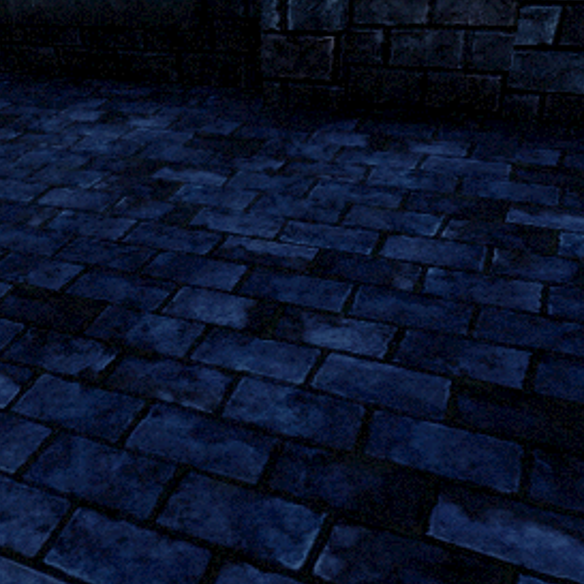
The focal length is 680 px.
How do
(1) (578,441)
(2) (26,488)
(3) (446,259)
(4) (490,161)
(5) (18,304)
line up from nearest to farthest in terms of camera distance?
(2) (26,488), (1) (578,441), (5) (18,304), (3) (446,259), (4) (490,161)

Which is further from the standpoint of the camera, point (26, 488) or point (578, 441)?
point (578, 441)

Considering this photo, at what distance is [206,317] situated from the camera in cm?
217

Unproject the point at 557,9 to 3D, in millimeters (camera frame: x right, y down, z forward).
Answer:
(1119, -1208, 3244)

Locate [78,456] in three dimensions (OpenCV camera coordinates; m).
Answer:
(-0.55, 0.42, 1.66)

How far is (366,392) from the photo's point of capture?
1885mm

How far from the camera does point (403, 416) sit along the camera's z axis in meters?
1.81

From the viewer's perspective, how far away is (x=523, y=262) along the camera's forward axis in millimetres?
2447

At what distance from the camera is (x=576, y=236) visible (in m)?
2.59

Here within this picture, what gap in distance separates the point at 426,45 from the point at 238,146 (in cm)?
102

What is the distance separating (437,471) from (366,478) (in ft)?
0.55

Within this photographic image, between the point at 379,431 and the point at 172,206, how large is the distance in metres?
1.48

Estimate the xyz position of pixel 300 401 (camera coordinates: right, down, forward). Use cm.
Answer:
(1, 30, 185)

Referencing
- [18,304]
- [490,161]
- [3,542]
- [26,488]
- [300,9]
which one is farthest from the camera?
[300,9]

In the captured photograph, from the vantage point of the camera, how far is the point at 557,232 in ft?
8.58

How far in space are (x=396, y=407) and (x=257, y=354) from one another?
17.1 inches

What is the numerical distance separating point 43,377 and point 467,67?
2.55 m

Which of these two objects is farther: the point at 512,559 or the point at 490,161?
the point at 490,161

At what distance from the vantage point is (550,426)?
179 centimetres

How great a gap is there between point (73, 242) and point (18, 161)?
966mm

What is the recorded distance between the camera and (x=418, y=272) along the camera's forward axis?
2.39 metres

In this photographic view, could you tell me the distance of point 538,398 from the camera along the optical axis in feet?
6.15
